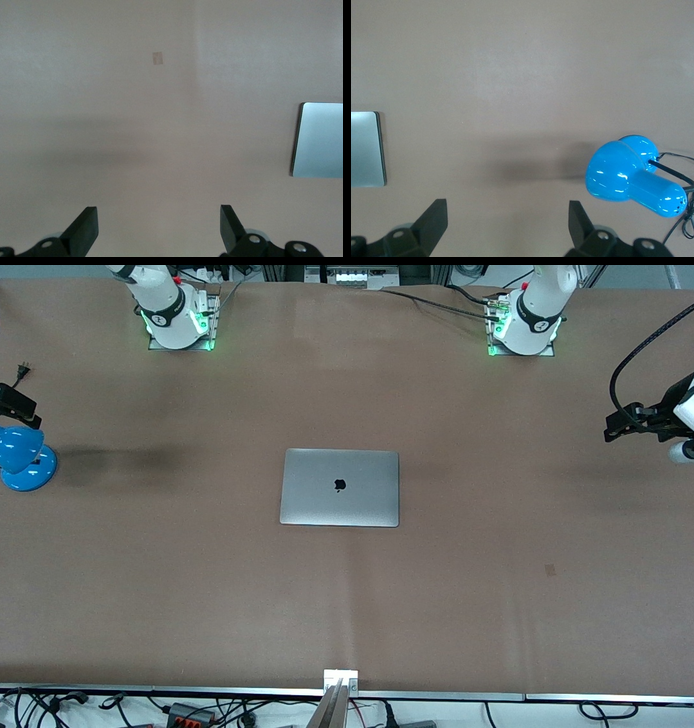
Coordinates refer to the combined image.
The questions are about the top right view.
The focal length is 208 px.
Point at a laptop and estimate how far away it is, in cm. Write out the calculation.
Pixel: (366, 149)
Edges: (368, 111), (368, 186)
Size in pixels = 186 - 111 = 75 px
Physical size ~ 21.1 cm
Depth = focal length * physical size / size in pixels = 208 * 21.1 / 75 = 58.5 cm
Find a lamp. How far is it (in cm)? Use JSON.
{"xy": [635, 173], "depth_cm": 32.8}
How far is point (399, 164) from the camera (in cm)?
57.8
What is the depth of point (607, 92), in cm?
55.4
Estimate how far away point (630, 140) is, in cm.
56.3
